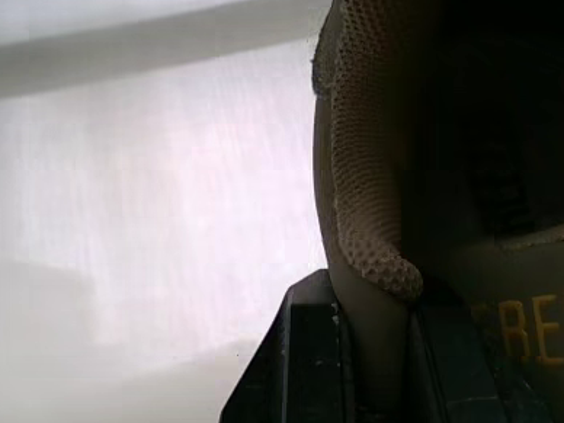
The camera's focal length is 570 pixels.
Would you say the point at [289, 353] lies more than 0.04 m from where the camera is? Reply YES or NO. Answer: YES
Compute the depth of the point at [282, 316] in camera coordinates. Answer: 0.072 m
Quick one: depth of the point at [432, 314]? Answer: 0.076 m
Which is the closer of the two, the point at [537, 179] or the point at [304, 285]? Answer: The point at [304, 285]
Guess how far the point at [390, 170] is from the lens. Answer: 0.083 m
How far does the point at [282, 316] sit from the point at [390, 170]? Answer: 0.027 m
